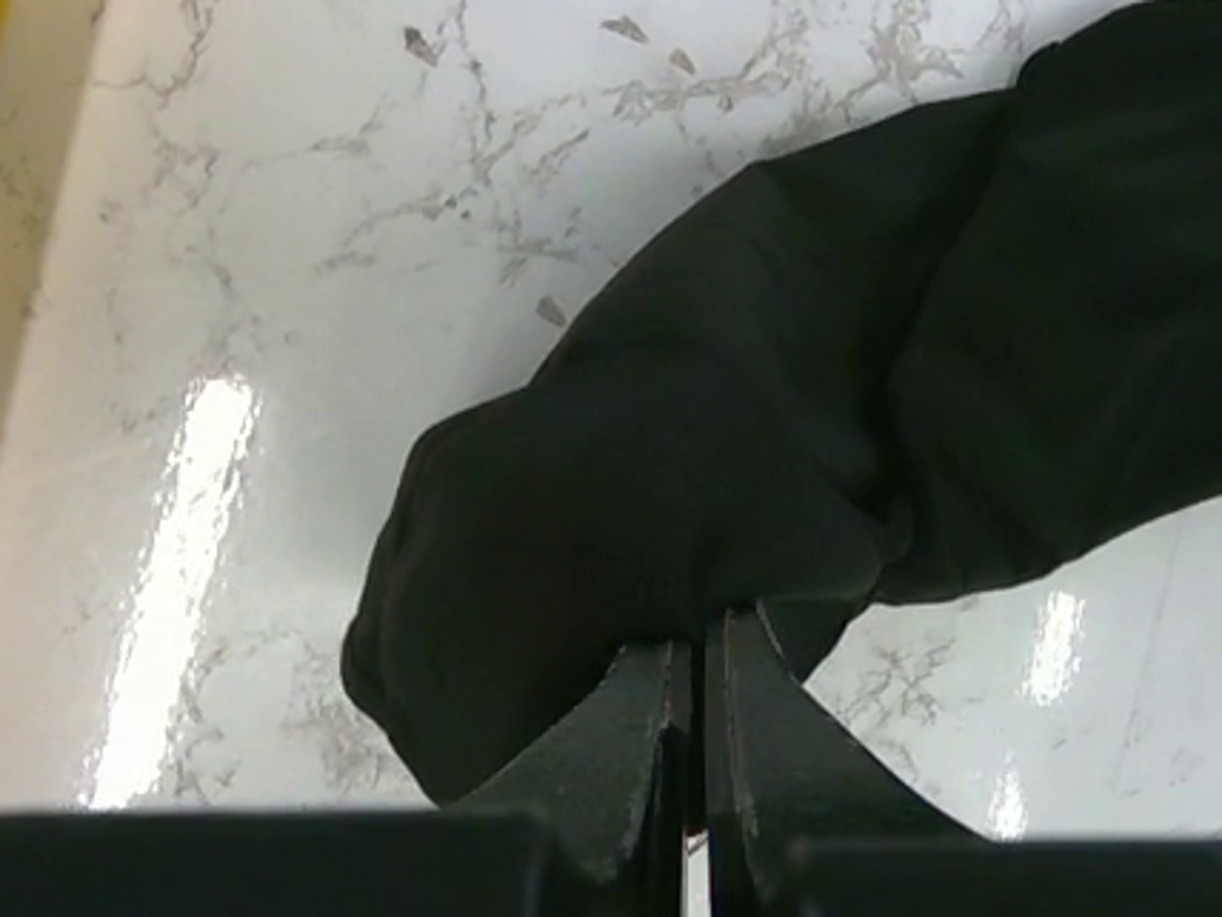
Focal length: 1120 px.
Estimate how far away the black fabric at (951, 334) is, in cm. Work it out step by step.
Actual size ~ 15.4 cm
Opposite edges: (869, 129), (1046, 569)
Size in the image = sqrt((1046 - 869)**2 + (569 - 129)**2) = 474 px
Distance from the camera = focal length * actual size / size in the image = 1120 * 15.4 / 474 = 36.4 cm
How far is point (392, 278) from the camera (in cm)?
32.9
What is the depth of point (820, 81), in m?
0.363
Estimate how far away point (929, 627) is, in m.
0.378
